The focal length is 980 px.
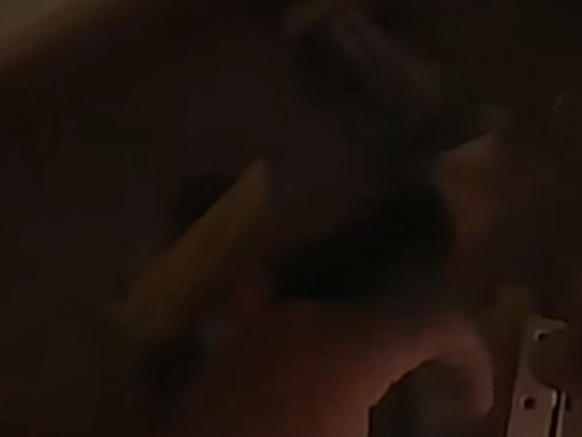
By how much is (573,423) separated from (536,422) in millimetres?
14

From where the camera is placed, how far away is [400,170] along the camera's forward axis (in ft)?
1.551

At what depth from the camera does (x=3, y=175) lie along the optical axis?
524 mm

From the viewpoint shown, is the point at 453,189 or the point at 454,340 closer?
the point at 454,340

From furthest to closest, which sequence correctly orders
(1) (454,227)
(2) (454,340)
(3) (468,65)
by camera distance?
1. (3) (468,65)
2. (1) (454,227)
3. (2) (454,340)

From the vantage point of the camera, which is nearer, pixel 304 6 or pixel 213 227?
pixel 213 227

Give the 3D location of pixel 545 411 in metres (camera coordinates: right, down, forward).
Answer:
(0.099, 0.075, 0.380)

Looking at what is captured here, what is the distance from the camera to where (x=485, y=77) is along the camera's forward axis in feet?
1.673

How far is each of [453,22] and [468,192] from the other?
0.371 feet

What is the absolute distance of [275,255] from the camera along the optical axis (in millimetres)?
449

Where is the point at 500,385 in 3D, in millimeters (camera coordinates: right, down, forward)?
(83, 66, 390)

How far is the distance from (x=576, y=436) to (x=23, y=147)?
12.39 inches

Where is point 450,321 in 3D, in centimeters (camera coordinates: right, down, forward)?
(5.8, 3.7, 35.5)

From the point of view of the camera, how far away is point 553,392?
1.252 ft

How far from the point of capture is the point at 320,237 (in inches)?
17.91

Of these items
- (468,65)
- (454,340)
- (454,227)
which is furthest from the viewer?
(468,65)

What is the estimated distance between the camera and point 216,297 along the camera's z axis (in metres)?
0.438

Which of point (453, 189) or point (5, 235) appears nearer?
point (453, 189)

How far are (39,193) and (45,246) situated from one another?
0.028 metres

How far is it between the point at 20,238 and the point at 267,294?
161 mm

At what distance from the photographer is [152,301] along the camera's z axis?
1.444 ft

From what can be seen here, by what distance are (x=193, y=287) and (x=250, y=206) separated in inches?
1.97

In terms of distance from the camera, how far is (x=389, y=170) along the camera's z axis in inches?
18.67
